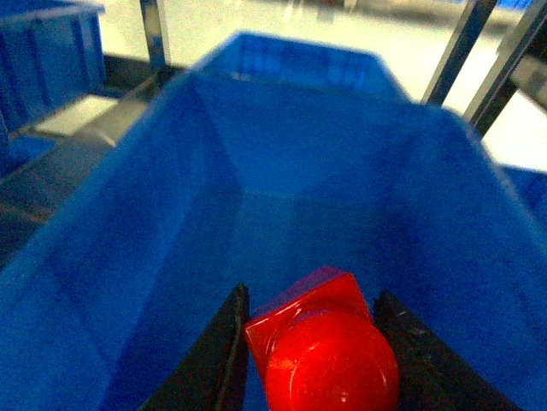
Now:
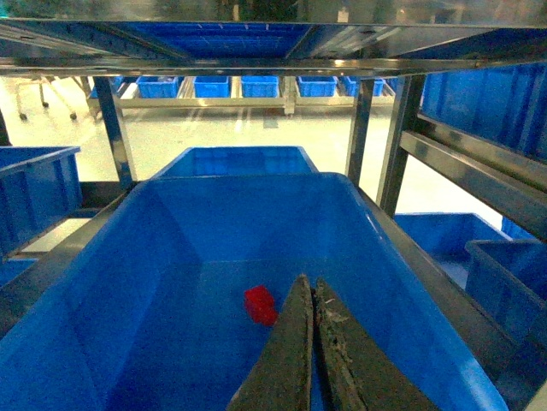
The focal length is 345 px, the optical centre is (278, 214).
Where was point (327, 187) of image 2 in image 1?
[432, 125]
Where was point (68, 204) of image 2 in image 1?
[89, 78]
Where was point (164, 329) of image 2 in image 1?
[191, 275]
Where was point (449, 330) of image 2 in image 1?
out of view
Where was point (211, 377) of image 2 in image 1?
hidden
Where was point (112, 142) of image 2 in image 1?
[144, 8]
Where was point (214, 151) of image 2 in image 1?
[269, 41]
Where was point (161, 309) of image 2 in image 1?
[189, 246]
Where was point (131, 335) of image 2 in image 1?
[150, 281]
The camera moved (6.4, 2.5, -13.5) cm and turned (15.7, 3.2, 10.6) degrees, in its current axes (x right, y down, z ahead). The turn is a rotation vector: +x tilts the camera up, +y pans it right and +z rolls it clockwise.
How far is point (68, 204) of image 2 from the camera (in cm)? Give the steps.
In image 1: (89, 78)
Lens distortion: small
Without the rotation = (89, 78) rotated by (-15.7, -3.2, -10.6) degrees = (61, 213)
Shift in y = 213 - 204 = 9 px, too small to triangulate
Depth ≈ 94.3 cm
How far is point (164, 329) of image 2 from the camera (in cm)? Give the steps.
In image 1: (191, 275)
Lens distortion: small
Without the rotation = (191, 275) rotated by (-15.7, -3.2, -10.6) degrees = (184, 401)
Shift in y = 401 - 329 = 72 px
Pixels from centre = 401 - 214 = 187 px
Depth = (focal length * move down - pixels from centre * move ahead) / shift = (345 * 2.5 - 187 * (-13.5)) / 72 = (862.5 - (-2524.5)) / 72 = 3387 / 72 = 47.0 cm
